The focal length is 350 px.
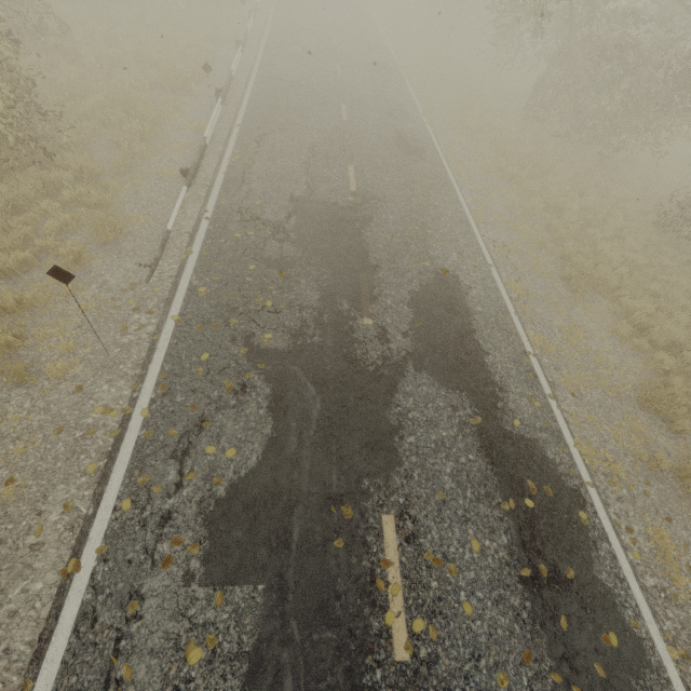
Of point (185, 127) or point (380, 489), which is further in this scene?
point (185, 127)

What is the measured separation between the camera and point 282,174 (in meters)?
9.78

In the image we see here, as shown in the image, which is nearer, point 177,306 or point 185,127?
point 177,306

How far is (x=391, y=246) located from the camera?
862cm

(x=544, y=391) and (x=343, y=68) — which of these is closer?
(x=544, y=391)

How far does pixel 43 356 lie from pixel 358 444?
5.23 meters

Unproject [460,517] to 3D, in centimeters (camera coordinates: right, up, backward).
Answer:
(166, -248, -498)

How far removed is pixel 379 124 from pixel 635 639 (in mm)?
15292

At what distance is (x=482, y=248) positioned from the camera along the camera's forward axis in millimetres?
9555

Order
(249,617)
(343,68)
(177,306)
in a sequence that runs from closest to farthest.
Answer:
(249,617), (177,306), (343,68)

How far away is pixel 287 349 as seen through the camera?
6.19m

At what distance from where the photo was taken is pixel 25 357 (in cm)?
548

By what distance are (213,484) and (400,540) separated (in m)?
2.62

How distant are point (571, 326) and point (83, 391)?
33.3 ft

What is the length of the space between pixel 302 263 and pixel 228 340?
255cm

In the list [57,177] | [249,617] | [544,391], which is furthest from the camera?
[57,177]

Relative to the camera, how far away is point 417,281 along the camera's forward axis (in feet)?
26.3

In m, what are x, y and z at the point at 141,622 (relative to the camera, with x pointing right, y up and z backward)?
(-2.21, -3.00, -3.75)

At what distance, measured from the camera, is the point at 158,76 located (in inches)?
474

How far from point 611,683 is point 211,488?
550cm

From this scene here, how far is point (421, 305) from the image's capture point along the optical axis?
7.55 metres

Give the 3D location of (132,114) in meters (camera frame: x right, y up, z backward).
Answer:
(-6.44, 6.96, -10.44)

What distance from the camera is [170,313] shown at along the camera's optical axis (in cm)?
632
